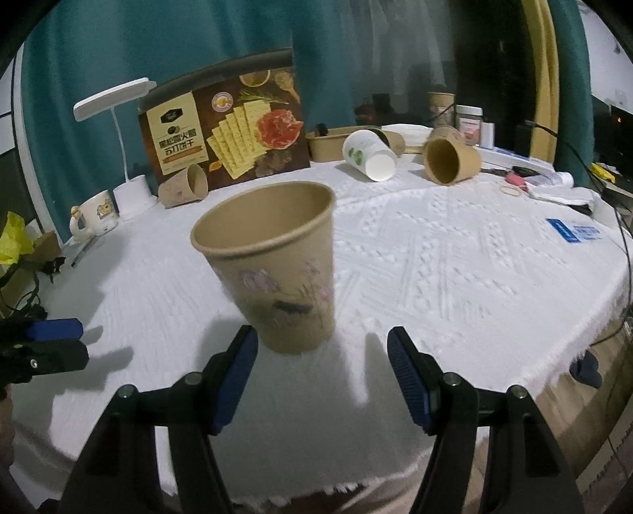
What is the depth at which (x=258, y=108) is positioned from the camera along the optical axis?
40.6 cm

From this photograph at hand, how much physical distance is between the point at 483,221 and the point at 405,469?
25.9cm

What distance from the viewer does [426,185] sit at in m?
0.337

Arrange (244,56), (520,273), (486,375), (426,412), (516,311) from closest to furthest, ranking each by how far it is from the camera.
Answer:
(426,412) → (486,375) → (516,311) → (520,273) → (244,56)

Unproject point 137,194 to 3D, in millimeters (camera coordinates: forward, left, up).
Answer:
(473, 434, 155)

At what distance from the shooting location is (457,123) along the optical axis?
0.470m

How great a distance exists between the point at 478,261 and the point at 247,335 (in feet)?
0.640

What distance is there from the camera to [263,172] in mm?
479

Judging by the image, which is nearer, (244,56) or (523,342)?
(523,342)

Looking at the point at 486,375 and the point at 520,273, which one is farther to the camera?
the point at 520,273

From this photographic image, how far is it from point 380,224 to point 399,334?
0.558ft

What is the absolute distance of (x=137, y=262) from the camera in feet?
0.917

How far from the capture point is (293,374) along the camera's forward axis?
0.136 meters

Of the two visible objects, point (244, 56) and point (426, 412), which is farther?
point (244, 56)

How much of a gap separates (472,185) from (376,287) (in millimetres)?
273

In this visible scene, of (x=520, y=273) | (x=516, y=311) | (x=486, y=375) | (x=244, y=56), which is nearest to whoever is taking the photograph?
(x=486, y=375)

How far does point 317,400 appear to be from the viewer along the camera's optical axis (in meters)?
0.120

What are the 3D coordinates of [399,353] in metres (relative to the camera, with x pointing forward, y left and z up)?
(0.100, -0.037, -0.043)

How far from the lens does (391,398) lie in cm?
11.4

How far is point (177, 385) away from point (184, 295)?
0.159 metres

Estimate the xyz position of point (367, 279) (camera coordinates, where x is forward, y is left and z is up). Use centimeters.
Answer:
(19.4, -4.1, -1.8)

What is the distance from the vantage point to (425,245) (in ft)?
0.713

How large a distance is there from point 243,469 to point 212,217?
0.139 metres
